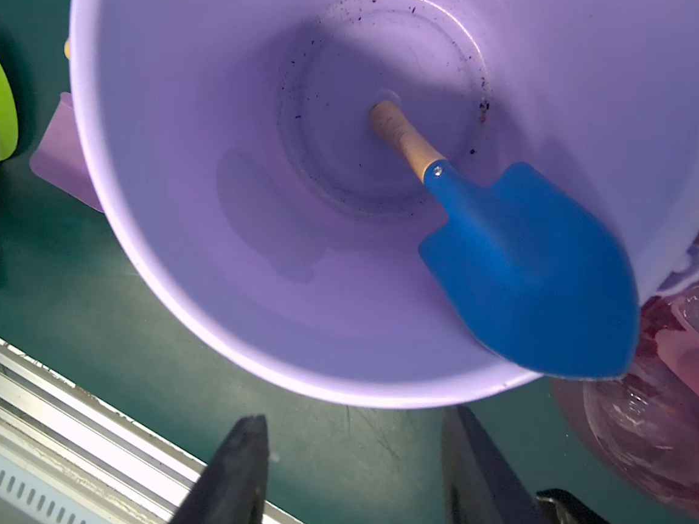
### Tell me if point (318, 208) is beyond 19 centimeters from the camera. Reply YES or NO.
YES.

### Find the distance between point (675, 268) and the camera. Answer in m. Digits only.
0.137

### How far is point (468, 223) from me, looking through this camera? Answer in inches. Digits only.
6.9

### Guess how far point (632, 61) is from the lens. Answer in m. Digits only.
0.150

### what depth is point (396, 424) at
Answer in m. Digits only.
0.352

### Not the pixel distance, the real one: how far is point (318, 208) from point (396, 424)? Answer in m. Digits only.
0.180

